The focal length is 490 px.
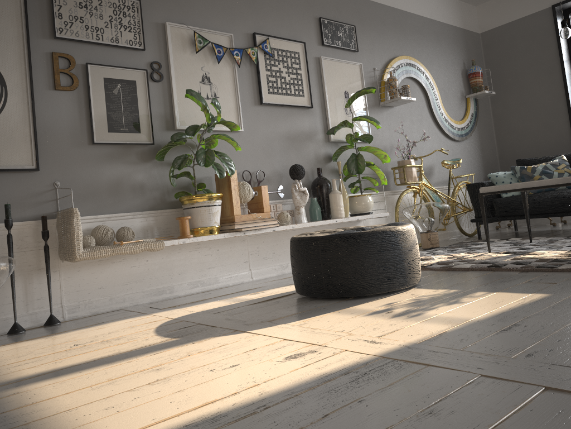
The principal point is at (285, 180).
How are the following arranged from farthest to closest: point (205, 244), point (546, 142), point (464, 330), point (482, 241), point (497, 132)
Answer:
point (497, 132), point (546, 142), point (482, 241), point (205, 244), point (464, 330)

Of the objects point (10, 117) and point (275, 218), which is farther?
point (275, 218)

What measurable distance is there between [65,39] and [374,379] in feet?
9.17

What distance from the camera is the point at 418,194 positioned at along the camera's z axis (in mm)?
5010

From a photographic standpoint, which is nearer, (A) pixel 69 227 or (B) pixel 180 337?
(B) pixel 180 337

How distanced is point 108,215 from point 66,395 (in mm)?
1763

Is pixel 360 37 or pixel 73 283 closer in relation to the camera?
pixel 73 283

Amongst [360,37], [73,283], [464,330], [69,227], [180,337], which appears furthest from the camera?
[360,37]

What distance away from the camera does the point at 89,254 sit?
2.75 meters

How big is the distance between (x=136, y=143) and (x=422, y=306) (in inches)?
83.9

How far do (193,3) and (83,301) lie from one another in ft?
7.54

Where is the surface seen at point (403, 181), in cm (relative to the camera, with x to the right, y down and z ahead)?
(117, 1, 490)

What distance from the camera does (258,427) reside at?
1099 mm

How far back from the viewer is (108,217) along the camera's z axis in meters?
3.13

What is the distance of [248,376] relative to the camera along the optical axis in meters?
1.46

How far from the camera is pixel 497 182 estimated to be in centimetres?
503

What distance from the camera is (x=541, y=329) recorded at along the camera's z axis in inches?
63.1

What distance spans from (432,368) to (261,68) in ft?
10.4

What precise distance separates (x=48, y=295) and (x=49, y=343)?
0.58 meters

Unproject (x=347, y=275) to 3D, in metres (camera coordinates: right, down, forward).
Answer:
(0.31, 0.48, 2.50)

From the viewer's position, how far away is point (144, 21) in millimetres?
3497

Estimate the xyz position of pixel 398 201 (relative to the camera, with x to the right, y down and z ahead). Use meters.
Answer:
(1.09, 0.20, 4.76)

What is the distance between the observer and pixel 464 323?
179 centimetres
